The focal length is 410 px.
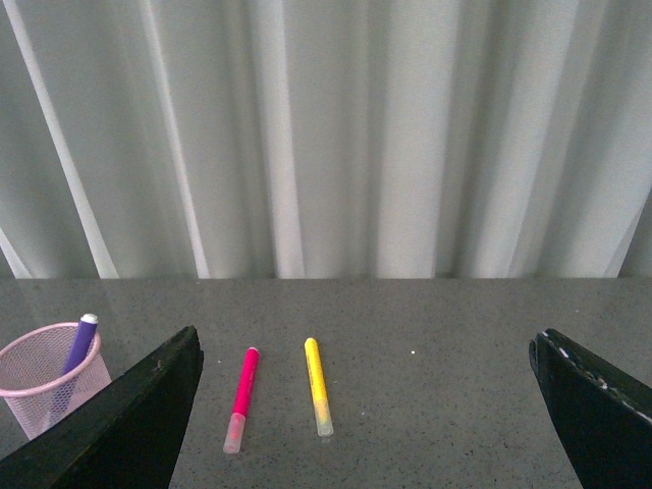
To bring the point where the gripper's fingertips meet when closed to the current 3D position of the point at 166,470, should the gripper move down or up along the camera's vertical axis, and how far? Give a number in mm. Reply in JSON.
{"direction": "down", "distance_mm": 24}

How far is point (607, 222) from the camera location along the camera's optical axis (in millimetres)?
589

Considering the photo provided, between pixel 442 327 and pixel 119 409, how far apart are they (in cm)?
51.2

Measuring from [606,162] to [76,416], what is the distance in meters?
0.670

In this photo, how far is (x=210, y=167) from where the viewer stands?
0.575m

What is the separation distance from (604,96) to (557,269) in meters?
0.272

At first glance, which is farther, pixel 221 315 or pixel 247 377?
pixel 221 315

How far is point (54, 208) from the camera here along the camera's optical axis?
643 millimetres

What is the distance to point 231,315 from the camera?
0.571 m

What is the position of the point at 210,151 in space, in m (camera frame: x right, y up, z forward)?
(-0.162, 0.137, 0.563)

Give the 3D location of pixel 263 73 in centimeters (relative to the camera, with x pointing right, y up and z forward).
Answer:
(-8.1, 22.5, 51.6)

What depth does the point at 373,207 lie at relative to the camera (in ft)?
2.048

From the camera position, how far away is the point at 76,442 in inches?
2.47

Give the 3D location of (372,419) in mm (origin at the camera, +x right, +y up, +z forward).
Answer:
(47, -174, 414)

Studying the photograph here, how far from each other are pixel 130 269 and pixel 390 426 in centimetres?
49.0

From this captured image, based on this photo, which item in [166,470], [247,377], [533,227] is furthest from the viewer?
[533,227]

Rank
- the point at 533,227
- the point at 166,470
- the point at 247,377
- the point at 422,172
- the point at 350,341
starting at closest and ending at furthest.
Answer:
the point at 166,470
the point at 247,377
the point at 350,341
the point at 422,172
the point at 533,227

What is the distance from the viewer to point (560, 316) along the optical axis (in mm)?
556

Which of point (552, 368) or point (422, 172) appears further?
point (422, 172)

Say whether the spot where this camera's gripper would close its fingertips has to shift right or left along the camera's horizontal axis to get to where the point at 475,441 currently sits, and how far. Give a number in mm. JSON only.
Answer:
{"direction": "right", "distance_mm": 136}

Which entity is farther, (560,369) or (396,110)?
(396,110)

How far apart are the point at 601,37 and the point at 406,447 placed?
541mm

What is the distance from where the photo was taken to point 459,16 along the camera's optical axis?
46.0cm

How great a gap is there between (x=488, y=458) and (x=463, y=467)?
27 millimetres

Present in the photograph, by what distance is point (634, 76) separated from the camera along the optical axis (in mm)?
507

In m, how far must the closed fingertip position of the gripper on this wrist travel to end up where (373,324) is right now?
0.458

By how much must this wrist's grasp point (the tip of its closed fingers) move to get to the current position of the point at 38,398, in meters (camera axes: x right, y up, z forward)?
(-0.245, -0.100, 0.229)
